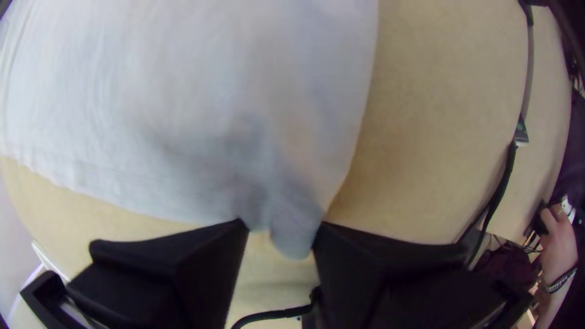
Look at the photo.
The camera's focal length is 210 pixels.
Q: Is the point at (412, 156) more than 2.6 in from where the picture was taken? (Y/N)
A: Y.
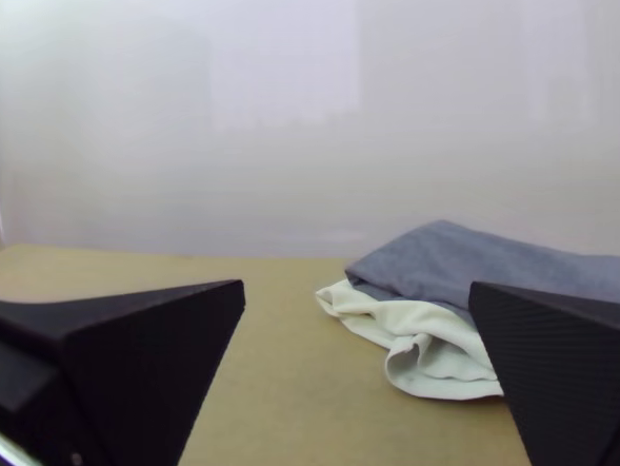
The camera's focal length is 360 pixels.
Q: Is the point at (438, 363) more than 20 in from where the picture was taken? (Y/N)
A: N.
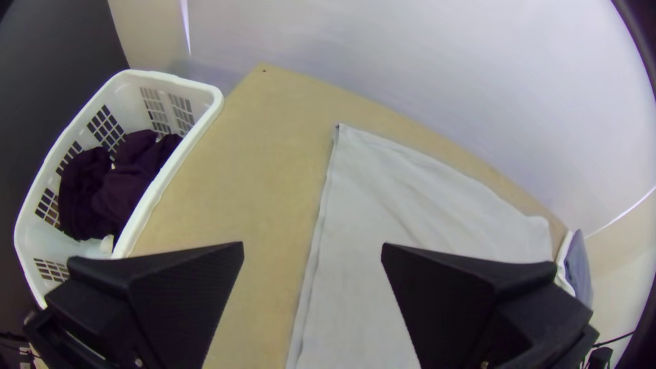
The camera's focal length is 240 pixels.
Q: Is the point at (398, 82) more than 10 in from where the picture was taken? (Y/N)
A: Y.
